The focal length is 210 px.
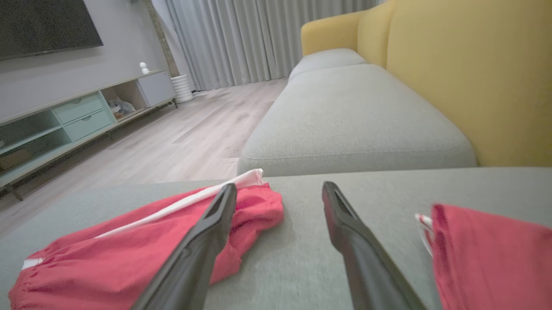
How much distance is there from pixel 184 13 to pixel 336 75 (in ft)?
10.64

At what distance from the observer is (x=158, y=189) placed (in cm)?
40.4

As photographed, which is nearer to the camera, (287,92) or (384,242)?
(384,242)

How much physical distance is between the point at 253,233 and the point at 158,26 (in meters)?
3.43

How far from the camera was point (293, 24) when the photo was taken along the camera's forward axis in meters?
2.92

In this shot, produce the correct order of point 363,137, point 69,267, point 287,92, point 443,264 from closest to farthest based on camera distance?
1. point 443,264
2. point 69,267
3. point 363,137
4. point 287,92

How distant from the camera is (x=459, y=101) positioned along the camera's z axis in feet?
1.70

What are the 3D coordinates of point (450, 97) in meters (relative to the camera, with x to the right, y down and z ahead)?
(0.471, -0.202, 0.563)

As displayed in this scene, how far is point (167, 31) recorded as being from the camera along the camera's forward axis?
3.06 metres

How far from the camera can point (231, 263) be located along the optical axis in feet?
0.69

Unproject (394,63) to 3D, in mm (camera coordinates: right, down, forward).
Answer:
(602, -552, 1066)

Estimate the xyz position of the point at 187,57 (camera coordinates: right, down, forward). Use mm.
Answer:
(-1439, -1876, 3421)

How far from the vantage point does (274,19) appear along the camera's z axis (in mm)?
2930

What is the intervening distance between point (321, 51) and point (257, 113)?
0.99 metres

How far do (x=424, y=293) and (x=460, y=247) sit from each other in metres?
0.05

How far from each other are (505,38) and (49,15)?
113.99 inches

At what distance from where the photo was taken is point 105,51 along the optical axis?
223.3 centimetres

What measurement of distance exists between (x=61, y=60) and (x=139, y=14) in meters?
1.30

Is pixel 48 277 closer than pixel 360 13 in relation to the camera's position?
Yes

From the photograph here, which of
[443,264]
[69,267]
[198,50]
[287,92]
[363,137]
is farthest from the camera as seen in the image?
[198,50]

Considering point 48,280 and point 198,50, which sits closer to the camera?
point 48,280

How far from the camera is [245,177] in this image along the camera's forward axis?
32.9cm

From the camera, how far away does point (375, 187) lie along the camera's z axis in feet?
0.97
